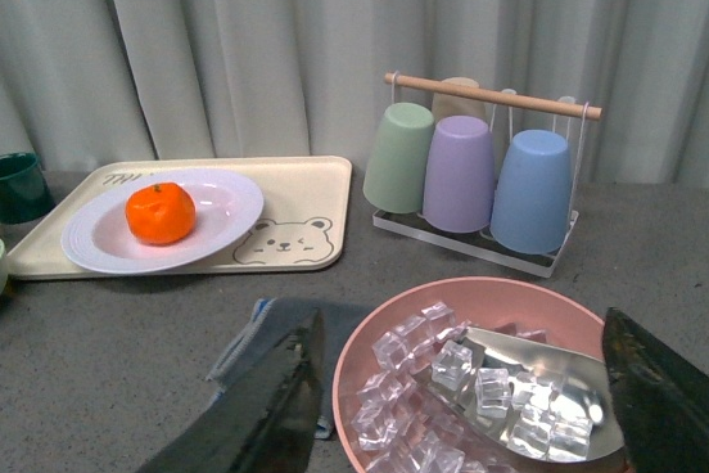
required vertical fingertip shift to the scoop at column 586, row 397, wrist frame - 18.9 centimeters down.
L/R of the scoop at column 586, row 397 w.r.t. gripper - Right.
